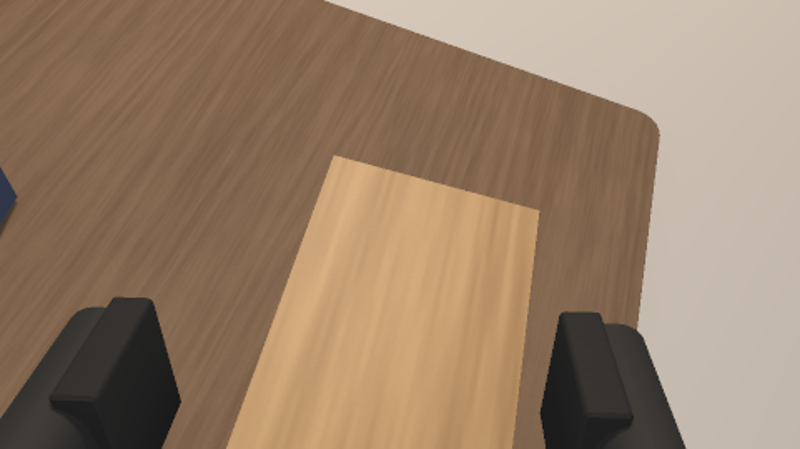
point (770, 98) lateral offset from the jaws - 6 in right.
point (22, 230) lateral offset from the jaws - 4 in left.
forward gap from the gripper tips along the approach axis to point (770, 98) - 7 in.
